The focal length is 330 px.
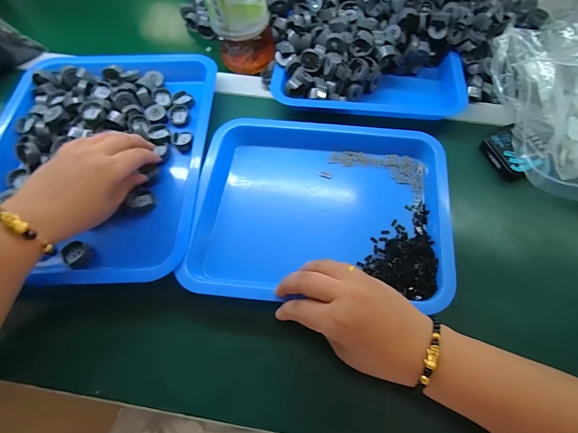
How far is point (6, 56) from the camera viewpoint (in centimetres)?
51.8

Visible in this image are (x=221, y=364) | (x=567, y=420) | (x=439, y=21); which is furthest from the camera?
(x=439, y=21)

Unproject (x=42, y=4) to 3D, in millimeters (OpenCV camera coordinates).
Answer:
(-673, -586, 989)

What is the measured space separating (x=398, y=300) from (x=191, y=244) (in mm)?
217

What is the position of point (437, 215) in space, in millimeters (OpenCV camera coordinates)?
(166, -1, 346)

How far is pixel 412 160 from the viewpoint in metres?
0.399

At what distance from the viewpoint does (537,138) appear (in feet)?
1.237

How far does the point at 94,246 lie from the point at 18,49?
35.6cm

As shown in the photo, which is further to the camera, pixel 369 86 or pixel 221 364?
pixel 369 86

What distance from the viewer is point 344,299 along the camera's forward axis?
0.837 ft

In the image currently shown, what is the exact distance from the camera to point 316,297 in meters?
0.267

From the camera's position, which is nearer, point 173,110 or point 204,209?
point 204,209

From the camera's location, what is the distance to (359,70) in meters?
0.429

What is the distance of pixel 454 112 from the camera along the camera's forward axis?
406 millimetres

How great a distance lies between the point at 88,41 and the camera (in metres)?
1.186

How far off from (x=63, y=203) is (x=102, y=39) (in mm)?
1159

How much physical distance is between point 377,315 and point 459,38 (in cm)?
42.2

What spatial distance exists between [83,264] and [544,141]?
554mm

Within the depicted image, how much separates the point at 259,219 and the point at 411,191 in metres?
0.187

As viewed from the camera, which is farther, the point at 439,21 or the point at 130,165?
the point at 439,21

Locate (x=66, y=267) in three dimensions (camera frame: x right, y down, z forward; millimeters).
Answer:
(-231, 54, 373)

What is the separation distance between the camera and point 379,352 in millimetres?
244

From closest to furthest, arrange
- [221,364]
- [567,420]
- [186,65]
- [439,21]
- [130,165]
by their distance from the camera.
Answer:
[567,420] < [221,364] < [130,165] < [439,21] < [186,65]
